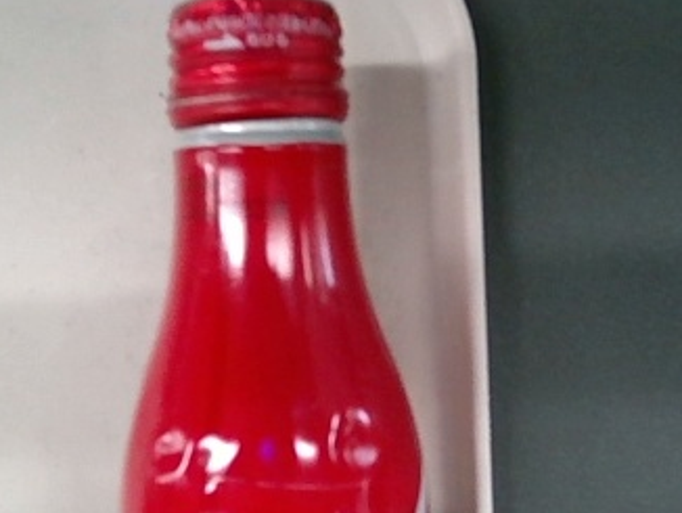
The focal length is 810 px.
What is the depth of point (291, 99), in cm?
11.6
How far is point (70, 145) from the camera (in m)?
0.173
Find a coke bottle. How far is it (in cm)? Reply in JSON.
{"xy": [275, 440], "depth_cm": 11.4}
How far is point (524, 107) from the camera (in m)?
0.167
